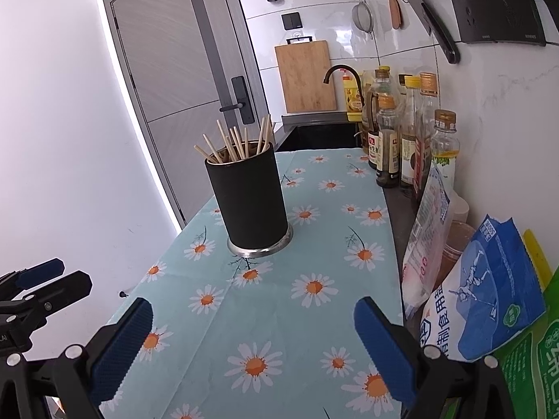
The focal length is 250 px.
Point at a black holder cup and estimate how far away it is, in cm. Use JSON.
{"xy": [246, 187], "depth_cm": 34.6}
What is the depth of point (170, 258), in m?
0.458
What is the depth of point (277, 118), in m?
1.218
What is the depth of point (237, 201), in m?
0.361
